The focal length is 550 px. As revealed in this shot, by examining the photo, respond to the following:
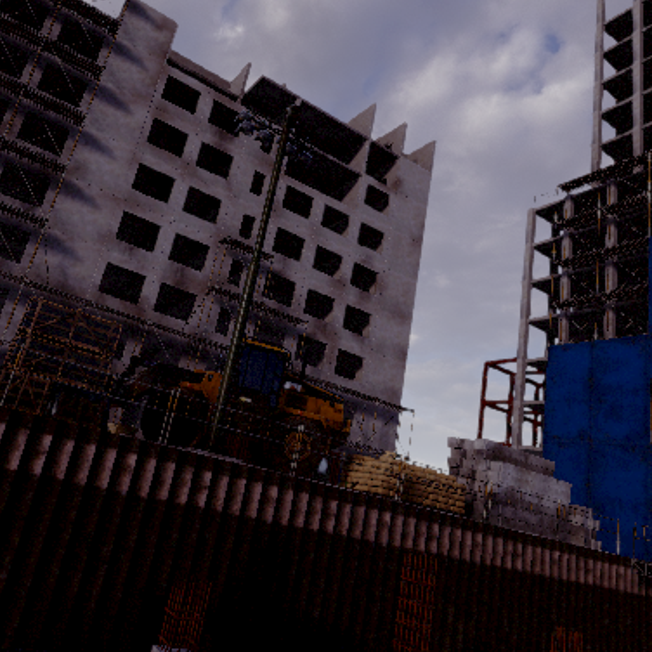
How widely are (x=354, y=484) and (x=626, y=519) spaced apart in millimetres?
30201

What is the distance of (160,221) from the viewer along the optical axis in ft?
128

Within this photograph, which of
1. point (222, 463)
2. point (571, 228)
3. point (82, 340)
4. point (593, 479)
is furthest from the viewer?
point (571, 228)

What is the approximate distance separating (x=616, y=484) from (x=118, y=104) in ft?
147

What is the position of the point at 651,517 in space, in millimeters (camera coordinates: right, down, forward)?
(21130, 12563, 40158)

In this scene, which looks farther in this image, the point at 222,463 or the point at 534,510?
the point at 534,510

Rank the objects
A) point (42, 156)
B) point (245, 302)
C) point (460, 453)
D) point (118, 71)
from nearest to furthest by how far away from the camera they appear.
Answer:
point (245, 302) < point (460, 453) < point (42, 156) < point (118, 71)

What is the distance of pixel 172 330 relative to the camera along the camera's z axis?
120 feet

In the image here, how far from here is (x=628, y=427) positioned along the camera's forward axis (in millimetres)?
43085

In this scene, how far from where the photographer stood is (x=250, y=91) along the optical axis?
158 feet

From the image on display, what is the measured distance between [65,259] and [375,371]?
88.1 ft

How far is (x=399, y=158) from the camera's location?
54.8 meters

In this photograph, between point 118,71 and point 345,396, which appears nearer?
point 118,71

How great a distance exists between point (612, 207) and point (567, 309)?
30.8 feet

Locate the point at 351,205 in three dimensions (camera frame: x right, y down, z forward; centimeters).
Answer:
(200, -1119, 5125)

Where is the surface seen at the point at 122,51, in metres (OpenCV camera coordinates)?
(-15.27, -20.50, 38.98)

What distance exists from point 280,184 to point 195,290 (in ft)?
40.4

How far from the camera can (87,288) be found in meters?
35.3

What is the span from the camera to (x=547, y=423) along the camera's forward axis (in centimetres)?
4818

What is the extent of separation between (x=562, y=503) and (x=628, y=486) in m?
22.6

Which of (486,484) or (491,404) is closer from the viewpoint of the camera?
(486,484)

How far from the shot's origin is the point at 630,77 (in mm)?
61319

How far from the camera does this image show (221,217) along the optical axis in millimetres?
42002
